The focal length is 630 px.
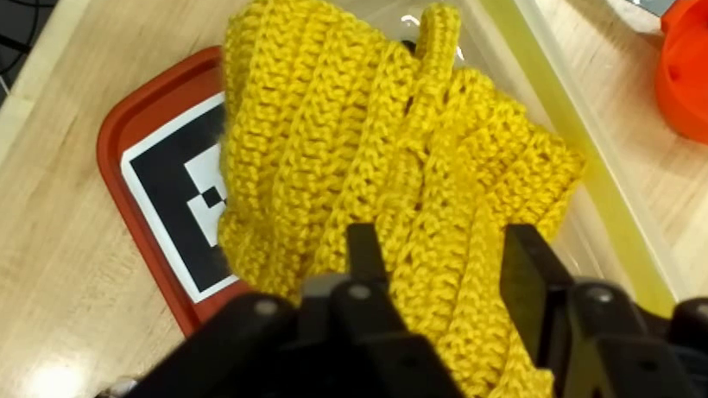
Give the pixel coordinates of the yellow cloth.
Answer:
[330, 132]

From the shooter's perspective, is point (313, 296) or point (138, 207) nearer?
point (313, 296)

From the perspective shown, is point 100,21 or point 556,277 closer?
point 556,277

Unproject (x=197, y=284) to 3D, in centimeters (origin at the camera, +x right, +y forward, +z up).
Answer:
(-8.7, 34.9, -4.8)

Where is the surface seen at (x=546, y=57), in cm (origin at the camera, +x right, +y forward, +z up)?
(8.4, 28.0, 6.2)

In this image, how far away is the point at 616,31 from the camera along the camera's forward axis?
329 mm

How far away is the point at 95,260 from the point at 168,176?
0.219ft

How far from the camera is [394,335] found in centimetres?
10.6

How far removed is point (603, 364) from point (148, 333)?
0.30m

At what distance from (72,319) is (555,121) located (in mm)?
285

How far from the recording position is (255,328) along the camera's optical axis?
11.2 centimetres

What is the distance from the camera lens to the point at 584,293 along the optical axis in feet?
0.43

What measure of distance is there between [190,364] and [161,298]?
268 mm

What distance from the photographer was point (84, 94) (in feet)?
1.18

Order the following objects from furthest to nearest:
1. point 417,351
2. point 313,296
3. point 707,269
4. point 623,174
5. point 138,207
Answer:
point 138,207 > point 707,269 > point 623,174 > point 313,296 > point 417,351

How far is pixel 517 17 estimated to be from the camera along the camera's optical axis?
0.937ft

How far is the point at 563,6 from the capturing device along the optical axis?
1.089 ft

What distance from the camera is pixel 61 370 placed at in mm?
362
